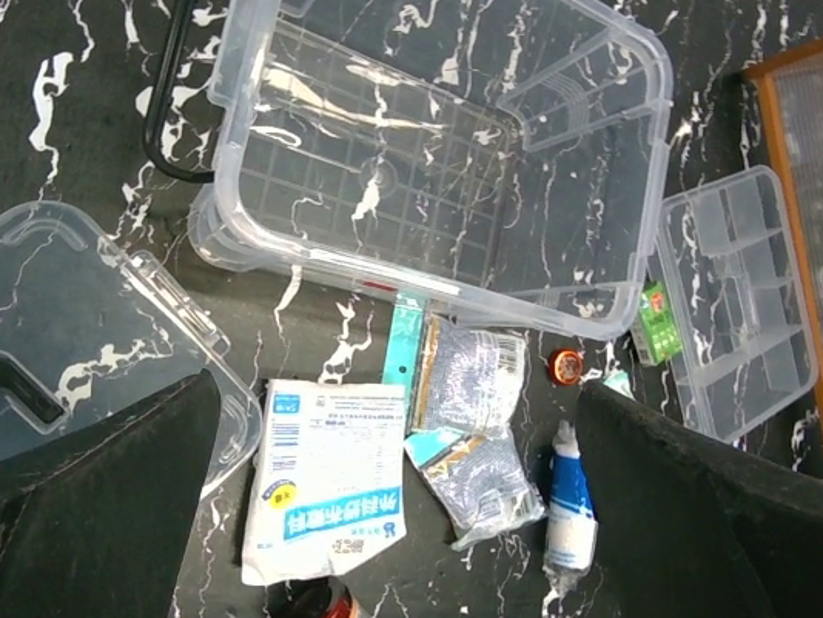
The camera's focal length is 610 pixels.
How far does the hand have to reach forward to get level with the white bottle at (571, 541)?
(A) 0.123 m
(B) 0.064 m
(B) 0.064 m
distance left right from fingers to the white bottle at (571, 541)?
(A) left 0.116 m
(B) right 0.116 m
(B) right 0.116 m
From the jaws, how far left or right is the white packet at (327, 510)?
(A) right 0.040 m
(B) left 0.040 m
(B) left 0.040 m
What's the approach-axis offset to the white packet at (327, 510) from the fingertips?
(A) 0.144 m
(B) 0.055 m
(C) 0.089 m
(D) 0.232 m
(B) 0.055 m
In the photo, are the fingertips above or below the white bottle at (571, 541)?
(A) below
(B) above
(B) above
